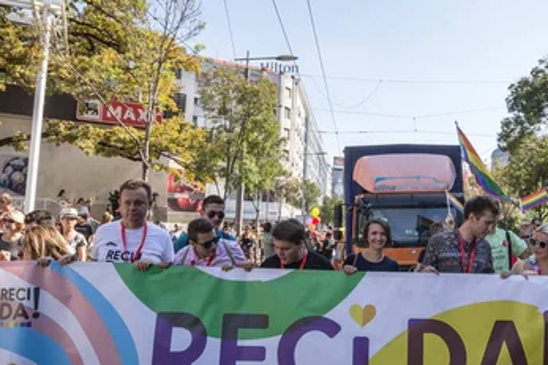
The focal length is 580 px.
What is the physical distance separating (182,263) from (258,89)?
2151 centimetres

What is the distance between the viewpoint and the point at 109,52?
19.8 m

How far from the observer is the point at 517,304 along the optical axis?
3.87m

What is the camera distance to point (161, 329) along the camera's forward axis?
395 cm

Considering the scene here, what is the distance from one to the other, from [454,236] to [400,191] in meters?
7.14

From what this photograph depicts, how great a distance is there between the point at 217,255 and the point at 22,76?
16569 millimetres

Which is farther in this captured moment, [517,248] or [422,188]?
[422,188]

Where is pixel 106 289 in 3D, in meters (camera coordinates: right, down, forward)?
(-1.11, 0.72, 4.06)

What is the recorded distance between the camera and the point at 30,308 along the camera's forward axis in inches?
161

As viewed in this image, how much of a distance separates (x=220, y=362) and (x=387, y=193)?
26.7 feet

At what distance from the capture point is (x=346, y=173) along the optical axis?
12269 mm

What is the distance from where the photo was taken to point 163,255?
4.44 metres

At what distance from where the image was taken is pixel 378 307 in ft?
12.9

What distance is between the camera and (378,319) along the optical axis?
3.91 m

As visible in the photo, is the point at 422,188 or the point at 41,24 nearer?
the point at 422,188

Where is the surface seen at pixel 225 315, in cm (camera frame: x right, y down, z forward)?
(-32, 89, 394)

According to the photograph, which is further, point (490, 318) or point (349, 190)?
point (349, 190)

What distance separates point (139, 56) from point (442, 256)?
12.7 metres

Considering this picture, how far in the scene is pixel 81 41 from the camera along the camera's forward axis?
928 inches

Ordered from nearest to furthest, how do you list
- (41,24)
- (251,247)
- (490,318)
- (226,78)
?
1. (490,318)
2. (41,24)
3. (251,247)
4. (226,78)

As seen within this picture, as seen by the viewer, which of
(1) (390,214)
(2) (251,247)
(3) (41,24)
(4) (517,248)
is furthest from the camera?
(2) (251,247)

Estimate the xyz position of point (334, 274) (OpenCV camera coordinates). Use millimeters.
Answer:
(415, 628, 3933)

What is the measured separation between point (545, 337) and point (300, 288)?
5.75 feet
